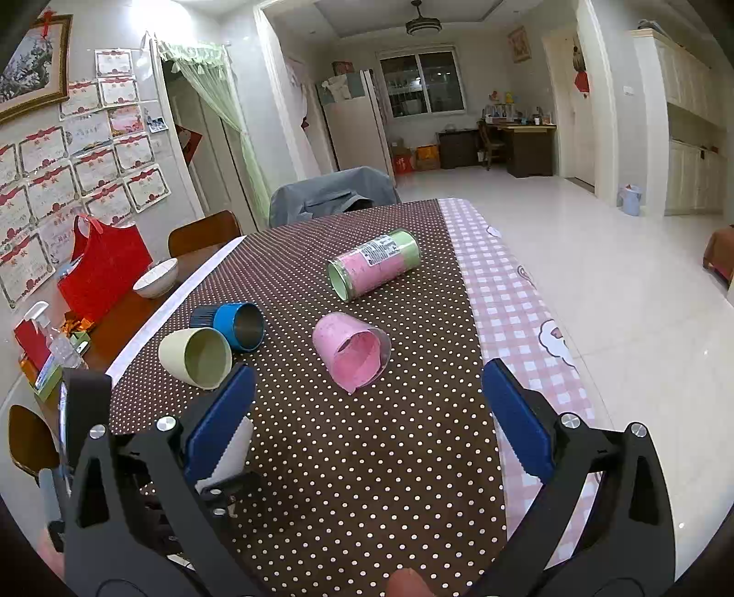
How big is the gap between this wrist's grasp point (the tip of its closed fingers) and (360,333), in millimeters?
133

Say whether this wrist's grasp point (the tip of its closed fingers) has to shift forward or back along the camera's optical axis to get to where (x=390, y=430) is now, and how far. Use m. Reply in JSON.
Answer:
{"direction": "forward", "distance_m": 0.101}

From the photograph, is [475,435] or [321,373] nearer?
[475,435]

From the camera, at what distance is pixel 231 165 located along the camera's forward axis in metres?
2.13

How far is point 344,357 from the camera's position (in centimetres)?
27.0

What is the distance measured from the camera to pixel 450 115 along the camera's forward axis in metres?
4.17

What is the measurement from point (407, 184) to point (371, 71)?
1743 millimetres

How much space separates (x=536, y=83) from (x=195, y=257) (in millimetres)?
4537

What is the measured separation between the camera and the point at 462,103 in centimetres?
400.3

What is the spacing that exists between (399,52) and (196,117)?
11.999ft

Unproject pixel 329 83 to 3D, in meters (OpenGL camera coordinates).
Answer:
(-0.511, 2.663, -3.059)

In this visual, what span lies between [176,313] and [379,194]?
756 millimetres

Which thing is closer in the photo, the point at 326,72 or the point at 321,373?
the point at 321,373

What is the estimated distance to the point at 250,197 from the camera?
91.44 inches

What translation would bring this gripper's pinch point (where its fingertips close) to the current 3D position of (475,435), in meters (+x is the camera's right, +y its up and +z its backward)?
(0.089, -0.091, -0.073)

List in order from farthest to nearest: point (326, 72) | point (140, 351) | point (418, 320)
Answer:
point (326, 72) > point (140, 351) > point (418, 320)

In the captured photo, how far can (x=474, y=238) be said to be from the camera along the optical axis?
1.650ft

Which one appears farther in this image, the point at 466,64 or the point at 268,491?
the point at 466,64

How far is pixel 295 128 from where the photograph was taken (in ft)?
7.25

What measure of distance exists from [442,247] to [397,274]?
12.0 centimetres

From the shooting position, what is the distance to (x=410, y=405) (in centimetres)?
25.0

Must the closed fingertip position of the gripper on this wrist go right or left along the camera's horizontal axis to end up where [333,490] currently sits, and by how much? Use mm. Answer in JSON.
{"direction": "left", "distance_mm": 30}

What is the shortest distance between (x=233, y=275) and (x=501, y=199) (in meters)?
2.82

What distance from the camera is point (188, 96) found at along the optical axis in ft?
5.55

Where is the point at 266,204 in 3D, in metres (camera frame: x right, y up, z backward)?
(-0.915, 0.714, -2.370)

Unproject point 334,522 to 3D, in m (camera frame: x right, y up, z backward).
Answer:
(-0.026, -0.185, -0.162)

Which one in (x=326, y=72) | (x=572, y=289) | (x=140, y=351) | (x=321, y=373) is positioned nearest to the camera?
(x=321, y=373)
